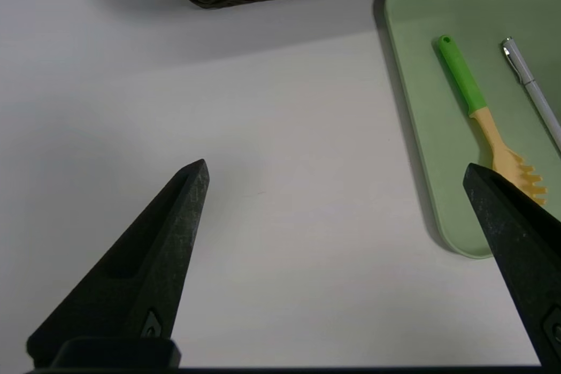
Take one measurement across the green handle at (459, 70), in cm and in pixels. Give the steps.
Actual span ≈ 7.8 cm
Edge pixels: (443, 35), (478, 109)
Span in pixels = sqrt((478 - 443)^2 + (109 - 35)^2) = 82 px
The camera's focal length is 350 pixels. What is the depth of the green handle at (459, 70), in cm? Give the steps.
Distance = focal length * actual span / span in pixels = 350 * 7.8 / 82 = 33.3 cm
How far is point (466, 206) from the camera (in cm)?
30.5
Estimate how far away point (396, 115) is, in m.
0.32
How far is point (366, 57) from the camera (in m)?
0.32
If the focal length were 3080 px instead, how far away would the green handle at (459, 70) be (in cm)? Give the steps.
Distance = focal length * actual span / span in pixels = 3080 * 7.8 / 82 = 293.0 cm
